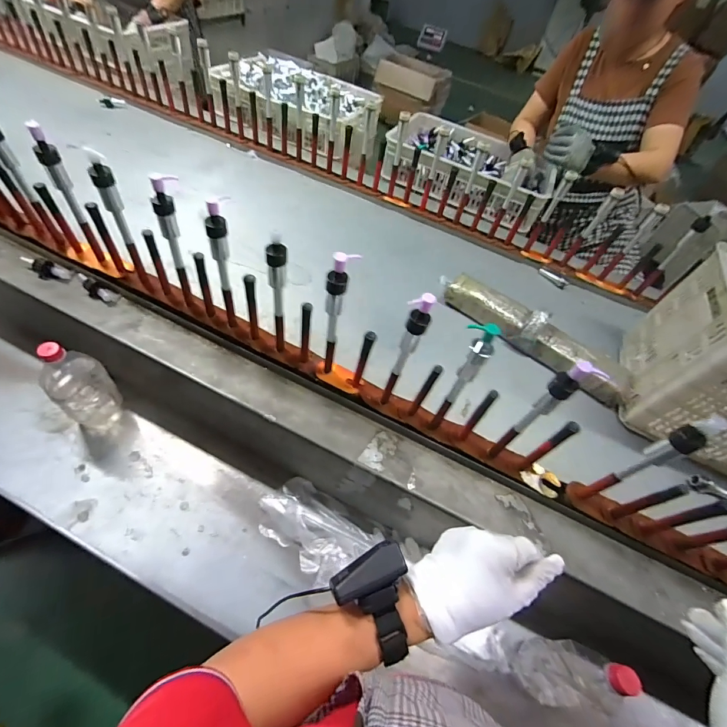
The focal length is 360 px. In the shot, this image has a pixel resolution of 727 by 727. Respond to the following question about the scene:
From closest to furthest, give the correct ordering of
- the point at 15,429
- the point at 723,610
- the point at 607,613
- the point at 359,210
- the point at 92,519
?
the point at 723,610 < the point at 607,613 < the point at 92,519 < the point at 15,429 < the point at 359,210

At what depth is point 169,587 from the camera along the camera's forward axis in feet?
1.926

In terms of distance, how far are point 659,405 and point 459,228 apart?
647 millimetres

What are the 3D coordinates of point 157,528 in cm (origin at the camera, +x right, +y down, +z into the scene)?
(-36.2, 29.0, 62.8)

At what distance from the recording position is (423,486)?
0.570m

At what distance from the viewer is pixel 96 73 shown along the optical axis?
3.818 ft

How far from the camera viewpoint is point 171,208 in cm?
52.5

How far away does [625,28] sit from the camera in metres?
0.959

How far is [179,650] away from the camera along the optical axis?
3.628 feet

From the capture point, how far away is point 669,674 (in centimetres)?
56.2

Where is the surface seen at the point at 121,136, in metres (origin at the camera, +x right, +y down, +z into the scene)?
(-0.699, -0.656, 1.030)

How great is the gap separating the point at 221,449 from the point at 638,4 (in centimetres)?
148.6

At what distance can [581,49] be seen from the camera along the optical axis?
1074mm

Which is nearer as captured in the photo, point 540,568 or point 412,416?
point 540,568

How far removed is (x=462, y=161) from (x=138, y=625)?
183.0 centimetres

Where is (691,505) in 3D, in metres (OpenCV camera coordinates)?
(0.632, 0.273, 0.686)

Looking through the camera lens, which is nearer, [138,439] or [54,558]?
[138,439]

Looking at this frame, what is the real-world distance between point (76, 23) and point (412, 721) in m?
1.778

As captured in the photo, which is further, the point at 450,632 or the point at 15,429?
the point at 15,429

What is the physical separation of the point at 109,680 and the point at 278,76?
1.891m

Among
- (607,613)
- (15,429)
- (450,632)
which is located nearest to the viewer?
(450,632)

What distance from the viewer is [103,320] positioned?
2.133 feet

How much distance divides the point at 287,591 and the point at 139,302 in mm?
590
